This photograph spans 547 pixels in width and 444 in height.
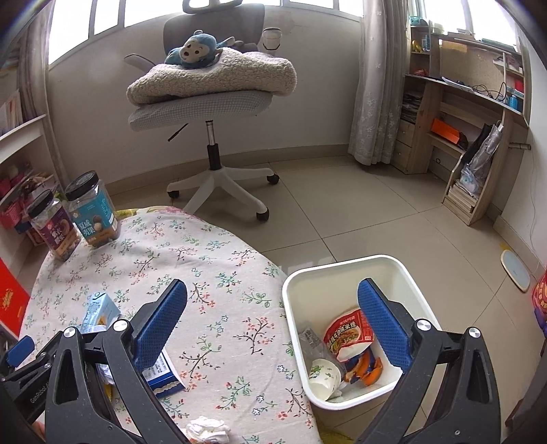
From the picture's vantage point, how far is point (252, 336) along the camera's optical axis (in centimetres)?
24.8

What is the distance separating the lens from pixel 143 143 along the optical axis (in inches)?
40.62

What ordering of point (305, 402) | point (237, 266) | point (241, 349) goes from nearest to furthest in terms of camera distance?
point (305, 402)
point (241, 349)
point (237, 266)

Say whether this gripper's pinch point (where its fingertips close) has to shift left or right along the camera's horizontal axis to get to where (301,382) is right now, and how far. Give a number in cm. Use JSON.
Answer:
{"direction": "right", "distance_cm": 3.2}

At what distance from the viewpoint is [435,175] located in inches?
50.70

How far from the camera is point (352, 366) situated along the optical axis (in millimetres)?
376

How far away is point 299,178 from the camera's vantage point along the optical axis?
1158mm

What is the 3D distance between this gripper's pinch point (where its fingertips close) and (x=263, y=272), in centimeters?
21.3

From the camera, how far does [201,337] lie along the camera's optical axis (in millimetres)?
244

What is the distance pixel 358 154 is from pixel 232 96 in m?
0.978

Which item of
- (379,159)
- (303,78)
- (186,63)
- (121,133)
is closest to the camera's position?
(186,63)

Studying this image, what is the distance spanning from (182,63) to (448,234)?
4.356 ft

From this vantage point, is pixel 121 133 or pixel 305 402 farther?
pixel 121 133

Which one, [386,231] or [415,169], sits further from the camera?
[415,169]

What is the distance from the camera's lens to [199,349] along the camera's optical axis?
229 millimetres

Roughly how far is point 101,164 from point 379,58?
5.894 feet

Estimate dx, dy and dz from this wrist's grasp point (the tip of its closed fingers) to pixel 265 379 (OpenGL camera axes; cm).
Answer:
(-1.0, -14.9, -7.1)

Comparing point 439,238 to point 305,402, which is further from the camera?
point 439,238

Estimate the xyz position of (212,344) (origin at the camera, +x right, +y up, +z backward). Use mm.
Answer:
(-80, -160, -237)

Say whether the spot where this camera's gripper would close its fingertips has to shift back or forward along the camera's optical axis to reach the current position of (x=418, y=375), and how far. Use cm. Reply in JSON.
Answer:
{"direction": "back", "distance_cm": 9.0}

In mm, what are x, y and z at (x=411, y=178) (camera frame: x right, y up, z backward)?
(956, 311, -1214)

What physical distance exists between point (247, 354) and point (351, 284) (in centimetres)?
23.4

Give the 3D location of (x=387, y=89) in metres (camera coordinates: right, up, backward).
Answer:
(0.676, 0.791, -0.931)

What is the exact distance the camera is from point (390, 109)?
1034 mm

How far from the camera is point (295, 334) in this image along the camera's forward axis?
0.248m

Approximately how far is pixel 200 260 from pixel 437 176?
69.28 inches

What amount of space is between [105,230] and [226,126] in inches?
39.20
